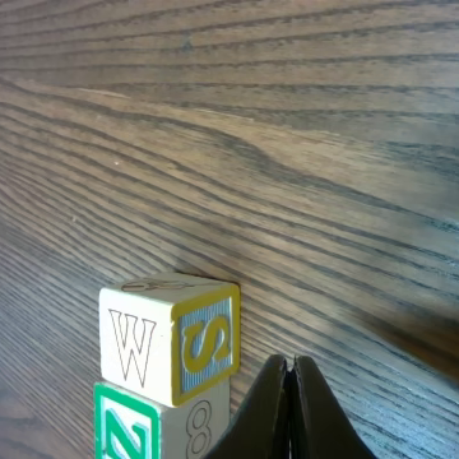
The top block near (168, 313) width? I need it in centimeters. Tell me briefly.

Close to 4.1 cm.

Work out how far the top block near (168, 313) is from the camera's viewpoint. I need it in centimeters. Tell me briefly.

It's 10.8 cm away.

